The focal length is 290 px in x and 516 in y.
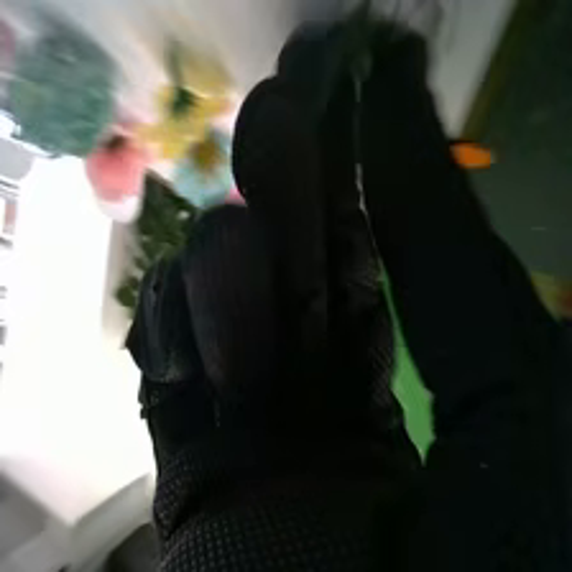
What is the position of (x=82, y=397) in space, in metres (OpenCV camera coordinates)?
(-1.776, 0.549, 2.467)

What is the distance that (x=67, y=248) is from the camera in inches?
98.96

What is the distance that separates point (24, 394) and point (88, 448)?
0.661 meters

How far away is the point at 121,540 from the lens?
2.848 meters

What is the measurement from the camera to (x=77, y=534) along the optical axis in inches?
96.59

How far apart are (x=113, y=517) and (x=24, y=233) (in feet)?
5.530

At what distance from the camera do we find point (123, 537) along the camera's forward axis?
2.869 metres

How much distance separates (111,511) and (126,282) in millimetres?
1254

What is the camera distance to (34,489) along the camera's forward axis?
8.202 ft

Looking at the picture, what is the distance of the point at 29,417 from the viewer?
253.3 centimetres

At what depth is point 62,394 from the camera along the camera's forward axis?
2493 millimetres

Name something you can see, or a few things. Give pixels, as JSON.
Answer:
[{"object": "thin stem", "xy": [361, 180]}]

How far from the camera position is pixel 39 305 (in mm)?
2549

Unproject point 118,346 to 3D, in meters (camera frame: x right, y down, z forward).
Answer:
(-1.575, 0.324, 2.655)

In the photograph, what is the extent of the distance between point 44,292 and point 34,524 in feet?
3.703
